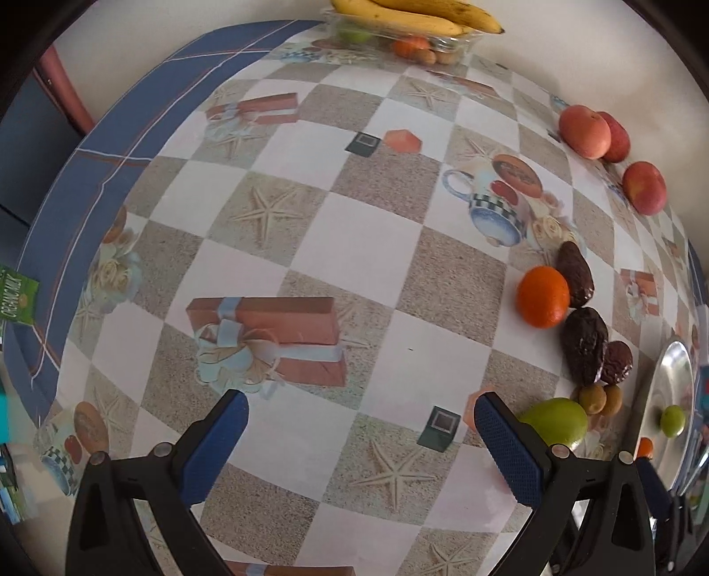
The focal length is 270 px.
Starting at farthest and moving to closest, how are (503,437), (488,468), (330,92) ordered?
1. (330,92)
2. (488,468)
3. (503,437)

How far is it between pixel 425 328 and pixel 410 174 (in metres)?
0.110

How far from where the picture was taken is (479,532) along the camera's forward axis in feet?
0.416

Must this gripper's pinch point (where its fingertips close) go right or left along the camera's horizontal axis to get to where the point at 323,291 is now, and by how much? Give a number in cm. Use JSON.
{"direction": "left", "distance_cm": 2.0}

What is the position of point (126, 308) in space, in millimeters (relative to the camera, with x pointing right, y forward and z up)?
(-166, 142, 2)

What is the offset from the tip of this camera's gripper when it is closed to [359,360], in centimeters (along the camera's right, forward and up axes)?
(0.0, 1.7, 0.8)

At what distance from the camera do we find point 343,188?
170 millimetres

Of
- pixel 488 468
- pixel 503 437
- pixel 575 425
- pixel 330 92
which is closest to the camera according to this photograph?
pixel 503 437

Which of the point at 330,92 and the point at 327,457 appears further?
the point at 330,92

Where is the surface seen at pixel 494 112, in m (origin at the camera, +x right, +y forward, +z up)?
(0.142, 0.201, 0.208)

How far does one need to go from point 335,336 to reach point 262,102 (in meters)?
0.222

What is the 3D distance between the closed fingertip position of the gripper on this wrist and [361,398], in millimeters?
18

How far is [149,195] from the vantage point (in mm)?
161

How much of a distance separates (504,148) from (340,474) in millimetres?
284

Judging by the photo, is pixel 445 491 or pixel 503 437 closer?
pixel 503 437

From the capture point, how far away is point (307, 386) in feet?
0.467

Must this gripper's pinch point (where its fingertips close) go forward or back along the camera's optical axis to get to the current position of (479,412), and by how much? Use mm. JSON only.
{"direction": "back", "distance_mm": 31}

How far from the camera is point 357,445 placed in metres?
0.138

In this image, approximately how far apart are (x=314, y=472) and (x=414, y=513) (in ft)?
0.218

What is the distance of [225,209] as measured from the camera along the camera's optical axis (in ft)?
0.529

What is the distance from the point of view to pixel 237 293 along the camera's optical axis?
0.492 feet

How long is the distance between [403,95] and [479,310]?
0.209 metres

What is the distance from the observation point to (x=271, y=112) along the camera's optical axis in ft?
0.594

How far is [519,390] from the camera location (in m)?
0.150

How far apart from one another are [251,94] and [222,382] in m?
0.258

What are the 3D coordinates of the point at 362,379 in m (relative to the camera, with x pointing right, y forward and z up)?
(0.002, 0.145, -0.037)
